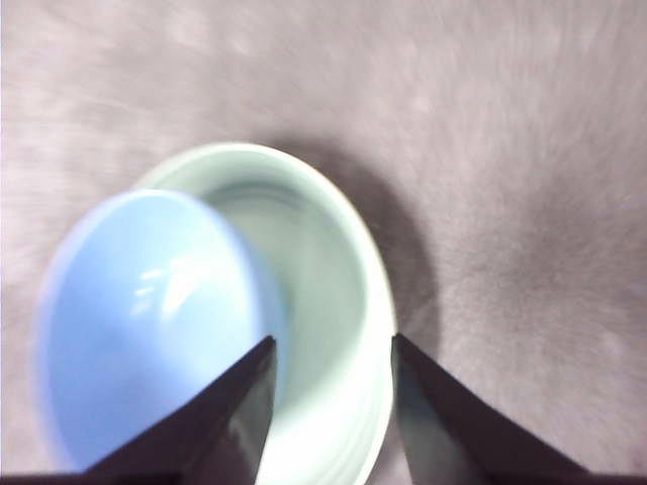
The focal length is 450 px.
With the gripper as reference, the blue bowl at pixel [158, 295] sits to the left.
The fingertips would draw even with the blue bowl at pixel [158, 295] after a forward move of 0.11 metres.
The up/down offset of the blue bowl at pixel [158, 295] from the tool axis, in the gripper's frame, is 0.04 metres down.
